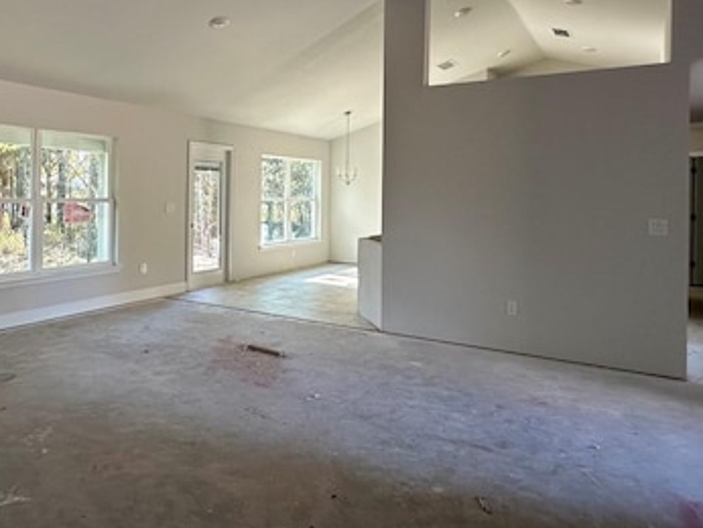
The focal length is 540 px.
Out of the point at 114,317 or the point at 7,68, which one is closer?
the point at 7,68

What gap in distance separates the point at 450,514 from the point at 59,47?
15.6 ft

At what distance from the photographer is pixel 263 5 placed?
466 centimetres

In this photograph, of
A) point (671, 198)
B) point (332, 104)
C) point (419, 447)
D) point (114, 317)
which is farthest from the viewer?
point (332, 104)

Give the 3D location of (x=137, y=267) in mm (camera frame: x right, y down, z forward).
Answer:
(-2641, -9, 6740)

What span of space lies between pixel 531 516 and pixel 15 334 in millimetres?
4787

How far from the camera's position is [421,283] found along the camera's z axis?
17.3ft

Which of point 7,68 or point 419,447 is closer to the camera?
point 419,447

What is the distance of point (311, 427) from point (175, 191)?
478cm

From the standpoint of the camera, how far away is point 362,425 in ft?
10.9

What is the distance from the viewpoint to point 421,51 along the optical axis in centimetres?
499

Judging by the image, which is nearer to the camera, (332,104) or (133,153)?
(133,153)

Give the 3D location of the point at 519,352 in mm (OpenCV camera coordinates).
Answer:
(1447, 724, 4867)

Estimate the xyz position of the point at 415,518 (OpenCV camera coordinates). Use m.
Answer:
(0.27, 1.04, 2.44)

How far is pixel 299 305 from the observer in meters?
6.67

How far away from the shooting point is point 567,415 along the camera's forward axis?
354 cm

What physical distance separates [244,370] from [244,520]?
1918 millimetres

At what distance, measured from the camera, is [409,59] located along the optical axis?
504cm

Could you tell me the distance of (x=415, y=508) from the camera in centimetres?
251

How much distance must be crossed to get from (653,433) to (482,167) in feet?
8.05

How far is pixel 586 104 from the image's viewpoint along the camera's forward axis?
170 inches

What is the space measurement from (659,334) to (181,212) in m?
5.67

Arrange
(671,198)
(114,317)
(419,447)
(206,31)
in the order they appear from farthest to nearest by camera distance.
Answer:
1. (114,317)
2. (206,31)
3. (671,198)
4. (419,447)
